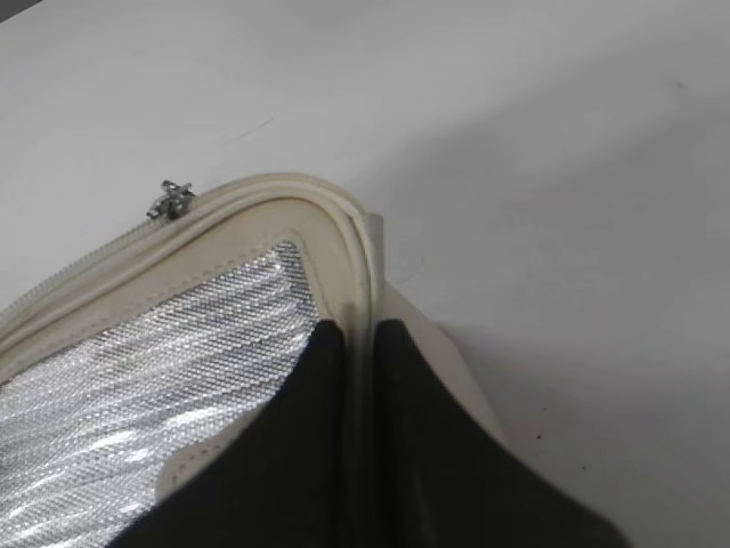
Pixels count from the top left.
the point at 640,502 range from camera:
20 cm.
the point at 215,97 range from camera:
35 cm.
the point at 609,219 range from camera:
24 cm.
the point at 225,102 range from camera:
35 cm.
